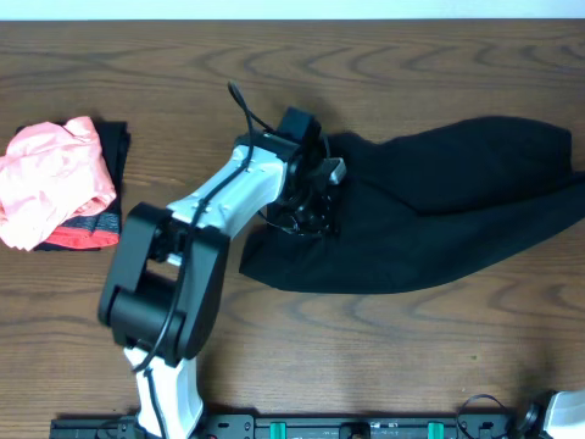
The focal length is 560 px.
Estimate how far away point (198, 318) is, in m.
0.494
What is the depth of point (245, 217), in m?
0.597
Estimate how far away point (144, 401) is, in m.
0.616
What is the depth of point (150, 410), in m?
0.622
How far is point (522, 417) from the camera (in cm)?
72.4
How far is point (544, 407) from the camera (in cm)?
70.1
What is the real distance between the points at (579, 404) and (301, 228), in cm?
42.3
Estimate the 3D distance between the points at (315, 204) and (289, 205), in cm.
4.3
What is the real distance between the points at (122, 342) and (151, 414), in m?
0.147
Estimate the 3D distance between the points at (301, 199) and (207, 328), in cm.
28.4
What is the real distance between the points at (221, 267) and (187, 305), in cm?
4.5
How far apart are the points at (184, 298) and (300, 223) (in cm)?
34.6
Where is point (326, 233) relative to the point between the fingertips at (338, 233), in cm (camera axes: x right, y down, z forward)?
-2.0, -0.2, -6.7
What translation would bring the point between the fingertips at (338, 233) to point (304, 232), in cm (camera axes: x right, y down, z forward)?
-5.3, -0.4, -7.1
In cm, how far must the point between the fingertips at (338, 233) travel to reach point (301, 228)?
9.8
